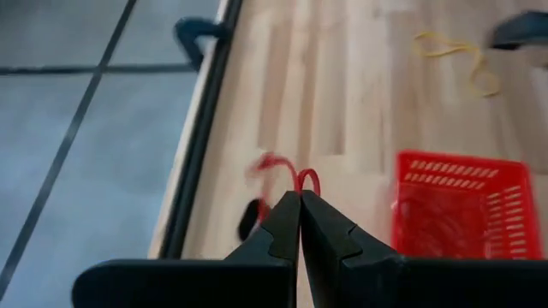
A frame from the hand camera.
From the camera's viewpoint, the closer of the spot at pixel (412, 139) and the spot at pixel (35, 147) is the spot at pixel (412, 139).
Of the spot at pixel (167, 52) and the spot at pixel (378, 140), the camera is closer to the spot at pixel (378, 140).
The segment joining the spot at pixel (35, 147) and the spot at pixel (378, 140) has a length of 199 cm.
From the lens, the spot at pixel (117, 59) is about 178 cm away.
The spot at pixel (100, 137) lies at roughly 154 cm from the camera.
The distance from the camera to the spot at pixel (509, 140) is 31 cm.
A string stretched from the spot at pixel (167, 52) to the spot at pixel (509, 140) would measure 181 cm.
The distance separating the spot at pixel (412, 139) and the spot at pixel (117, 59) is roughly 198 cm.
